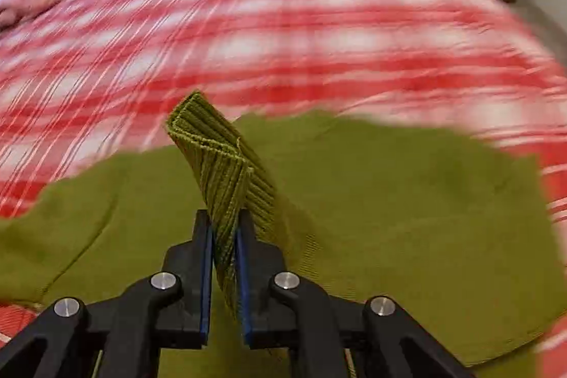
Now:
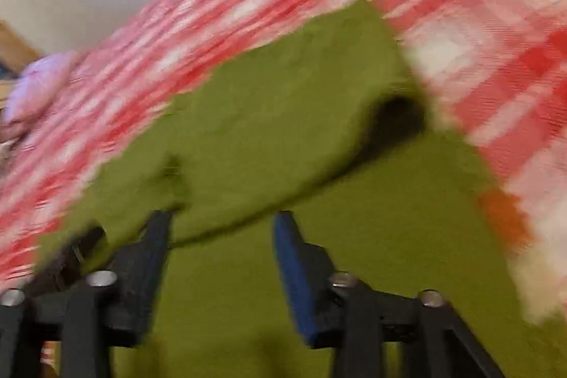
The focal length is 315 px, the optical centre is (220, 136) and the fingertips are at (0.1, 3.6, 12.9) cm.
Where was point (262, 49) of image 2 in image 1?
[398, 130]
